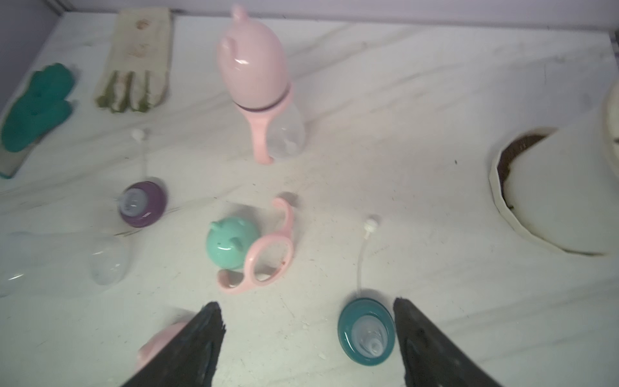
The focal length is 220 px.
Q: In this image, which is closer: pixel (x=213, y=293) or the teal nipple collar at pixel (x=366, y=329)?
A: teal nipple collar at pixel (x=366, y=329)
Q: am i right that pixel (x=104, y=93) is further from camera than pixel (x=535, y=83)
Reply YES or NO.
A: YES
Q: Camera-wise, pixel (x=270, y=346) or pixel (x=305, y=153), which is closer?
A: pixel (x=270, y=346)
Q: How far off is pixel (x=111, y=133) from whoever took this picture (centimetres)? Digits only.
A: 40.1
Q: Distance from pixel (x=111, y=133) to the teal nipple collar at pixel (x=366, y=329) (centimetres)? Digits only.
A: 51.7
Q: Pixel (x=213, y=293) and pixel (x=104, y=93): distance (centimetres)? Digits only.
A: 41.8
Q: Pixel (x=290, y=252) and pixel (x=305, y=153): distance (centimetres)? Digits only.
A: 14.5
Q: How far is pixel (x=535, y=83) to pixel (x=270, y=346) (centimetres)? Digits only.
A: 54.1
